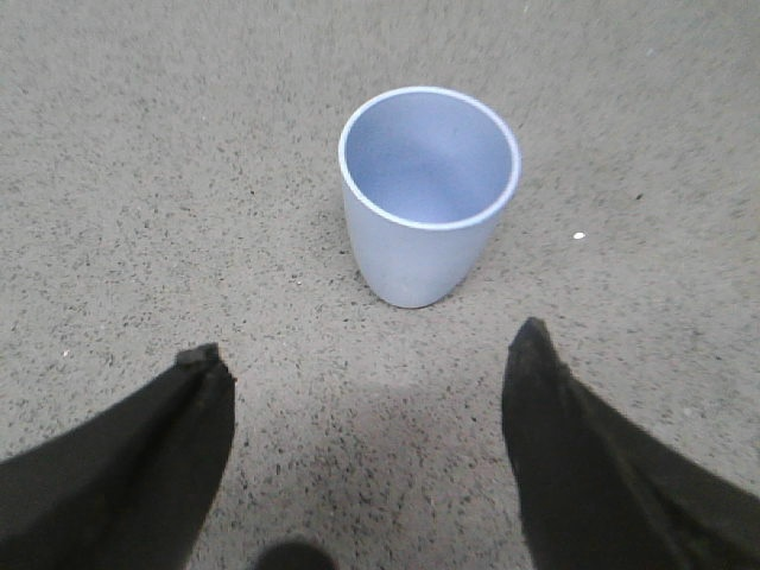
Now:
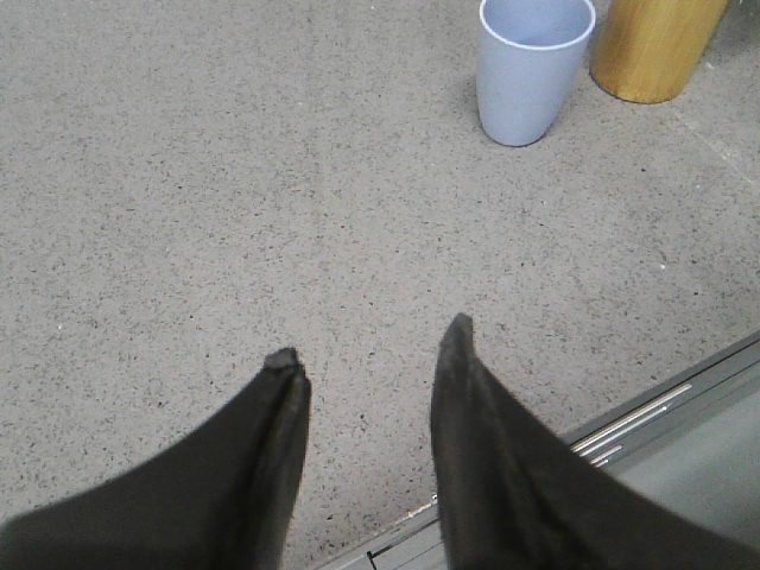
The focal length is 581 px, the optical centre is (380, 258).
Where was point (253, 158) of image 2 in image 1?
hidden
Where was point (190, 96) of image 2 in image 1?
[286, 71]
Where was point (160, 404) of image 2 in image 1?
hidden
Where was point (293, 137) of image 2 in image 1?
hidden
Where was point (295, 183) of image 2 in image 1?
hidden
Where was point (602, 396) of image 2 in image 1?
out of view
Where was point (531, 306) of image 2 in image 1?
hidden
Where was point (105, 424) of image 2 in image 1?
hidden
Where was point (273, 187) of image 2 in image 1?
hidden
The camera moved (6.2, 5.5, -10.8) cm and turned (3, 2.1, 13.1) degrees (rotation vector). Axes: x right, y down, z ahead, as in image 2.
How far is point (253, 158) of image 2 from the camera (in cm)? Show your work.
In image 1: hidden, so can't triangulate
Depth by eye ≈ 48.3 cm
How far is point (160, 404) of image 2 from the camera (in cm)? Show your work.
In image 1: hidden, so can't triangulate
Depth by eye ≈ 37.1 cm
